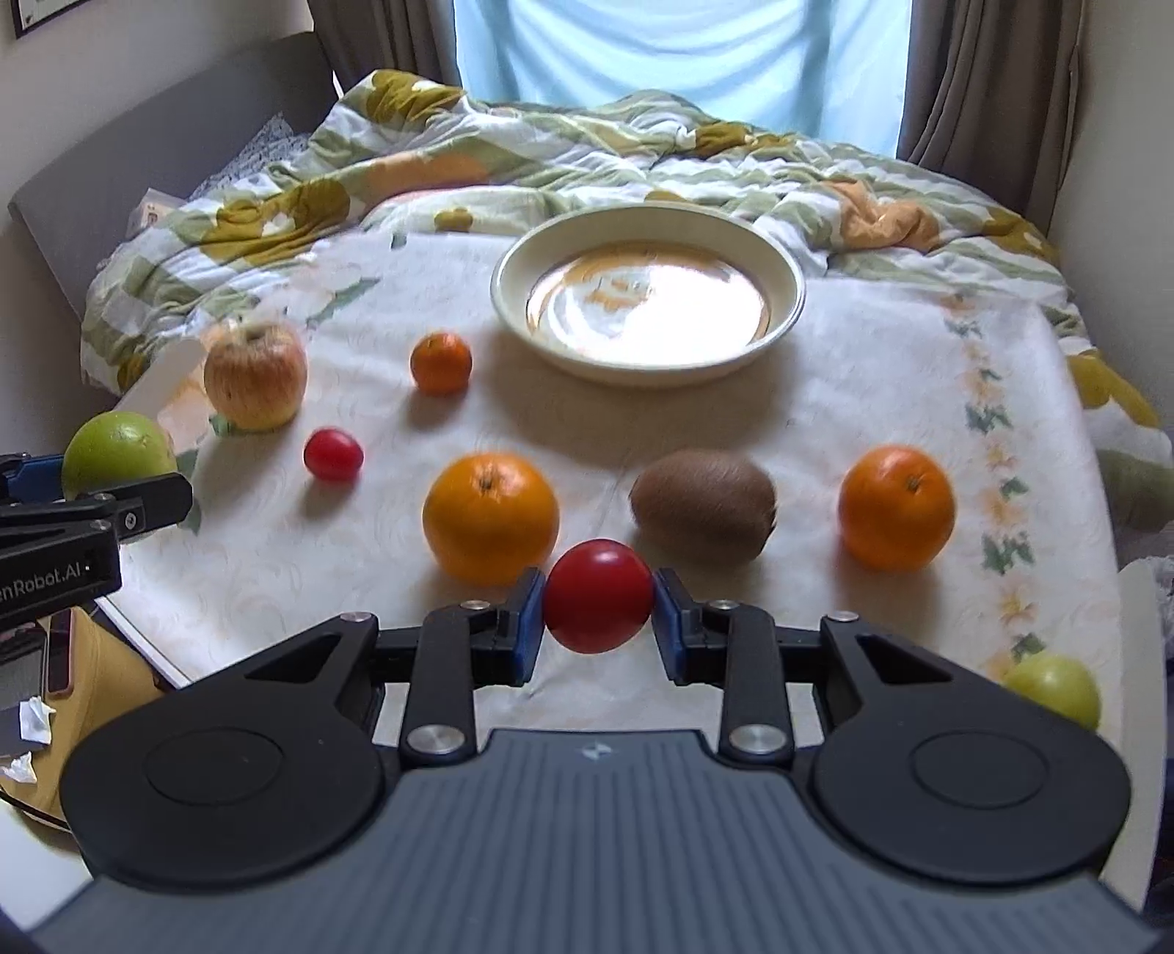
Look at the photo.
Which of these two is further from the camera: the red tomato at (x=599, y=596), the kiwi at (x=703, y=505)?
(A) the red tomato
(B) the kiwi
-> B
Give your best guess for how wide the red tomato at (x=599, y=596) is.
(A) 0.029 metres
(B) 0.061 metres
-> A
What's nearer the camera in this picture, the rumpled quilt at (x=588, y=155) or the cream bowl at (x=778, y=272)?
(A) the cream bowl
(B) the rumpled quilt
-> A
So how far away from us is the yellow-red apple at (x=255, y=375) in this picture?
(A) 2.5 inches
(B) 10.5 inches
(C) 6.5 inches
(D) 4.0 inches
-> B
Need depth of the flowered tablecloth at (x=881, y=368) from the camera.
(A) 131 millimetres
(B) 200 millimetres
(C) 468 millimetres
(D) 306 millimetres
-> D
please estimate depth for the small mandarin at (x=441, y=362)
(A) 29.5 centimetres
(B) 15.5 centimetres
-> A
